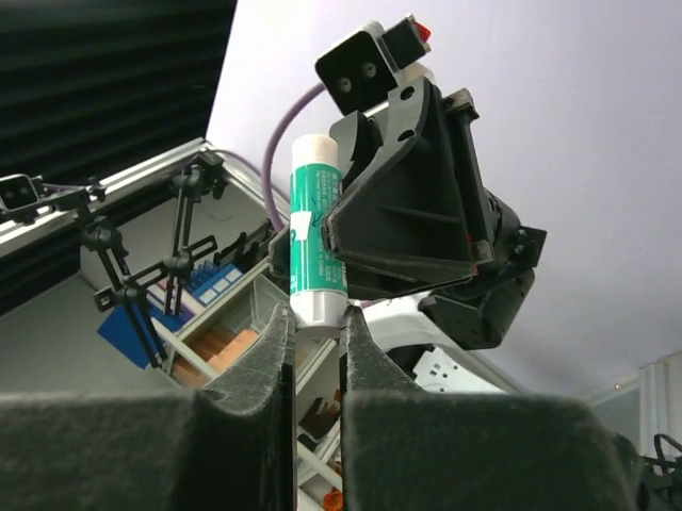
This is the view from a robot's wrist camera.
Question: Check whether the glue stick seen at 318,293 sits less than 5 cm away from the jaw tips. Return JSON.
Answer: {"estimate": true}

